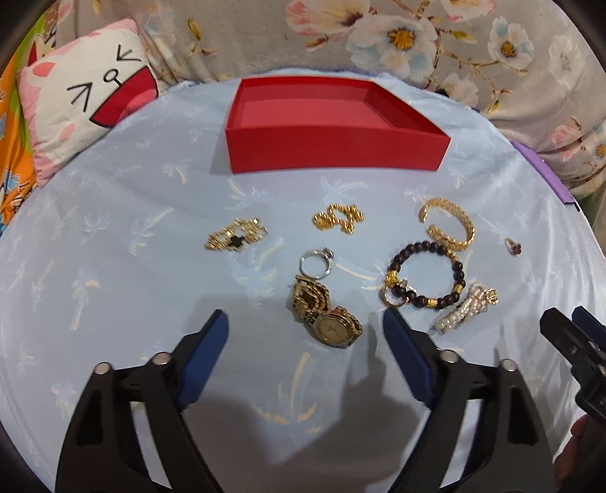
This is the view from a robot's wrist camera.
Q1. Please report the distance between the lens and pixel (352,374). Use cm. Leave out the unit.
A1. 11.1

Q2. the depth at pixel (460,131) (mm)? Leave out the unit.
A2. 334

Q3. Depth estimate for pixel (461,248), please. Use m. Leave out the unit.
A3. 0.168

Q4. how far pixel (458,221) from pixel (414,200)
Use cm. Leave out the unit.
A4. 5.1

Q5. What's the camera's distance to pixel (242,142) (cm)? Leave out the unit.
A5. 18.7

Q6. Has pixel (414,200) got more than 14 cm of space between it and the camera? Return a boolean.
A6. true

